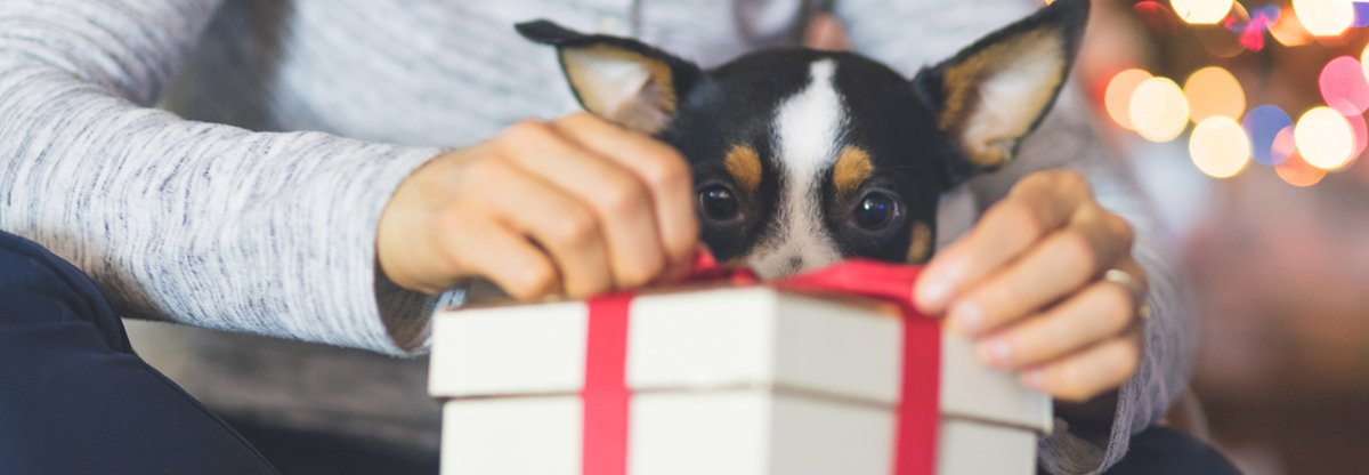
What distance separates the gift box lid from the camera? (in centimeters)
About 61.0 centimetres.

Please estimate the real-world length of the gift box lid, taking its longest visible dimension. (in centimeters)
About 20.0 centimetres.

